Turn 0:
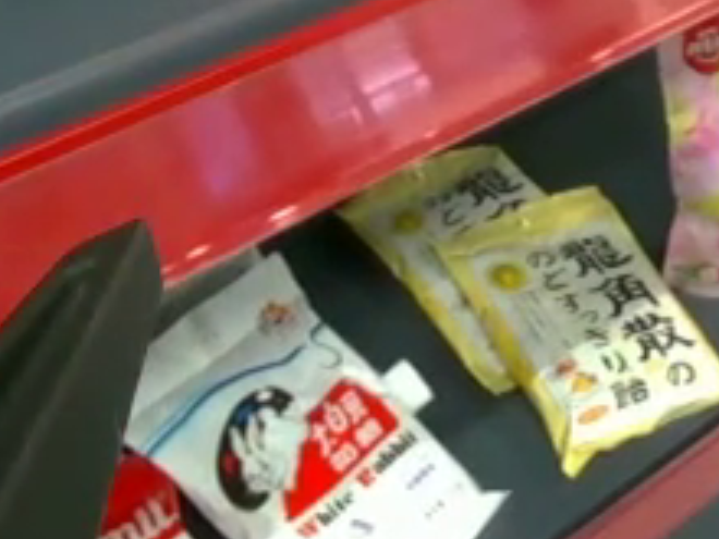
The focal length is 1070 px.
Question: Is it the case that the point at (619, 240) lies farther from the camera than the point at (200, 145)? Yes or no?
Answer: yes

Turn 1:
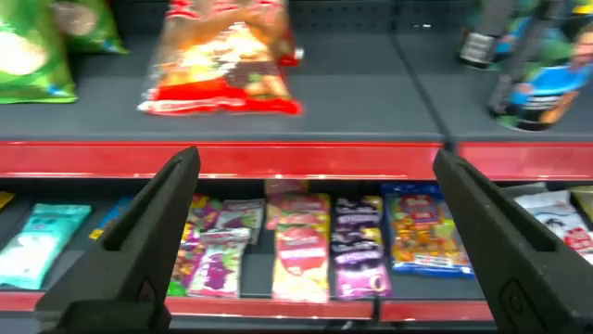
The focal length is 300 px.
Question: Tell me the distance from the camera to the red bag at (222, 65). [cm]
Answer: approximately 33.6 cm

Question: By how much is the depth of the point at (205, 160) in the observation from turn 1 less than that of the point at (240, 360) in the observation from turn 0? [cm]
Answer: 32.0 cm

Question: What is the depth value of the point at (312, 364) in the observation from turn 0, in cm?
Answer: approximately 64.1 cm

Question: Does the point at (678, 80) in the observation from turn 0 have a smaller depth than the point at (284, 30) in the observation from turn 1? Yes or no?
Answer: no

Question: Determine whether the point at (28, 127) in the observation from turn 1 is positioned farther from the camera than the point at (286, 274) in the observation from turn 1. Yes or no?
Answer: no

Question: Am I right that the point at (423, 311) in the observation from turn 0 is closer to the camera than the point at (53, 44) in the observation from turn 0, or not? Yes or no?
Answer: no

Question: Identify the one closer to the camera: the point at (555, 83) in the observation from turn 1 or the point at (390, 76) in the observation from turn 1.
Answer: the point at (555, 83) in the observation from turn 1

